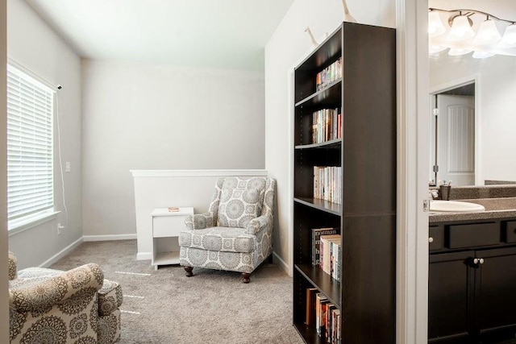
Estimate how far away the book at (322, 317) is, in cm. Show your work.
Opposite edges: (322, 294), (320, 336)
Actual size ~ 25.6 cm
Size in the image = sqrt((322 - 320)**2 + (336 - 294)**2) = 42 px
Focal length ~ 300 px
Depth = focal length * actual size / size in the image = 300 * 25.6 / 42 = 182.9 cm
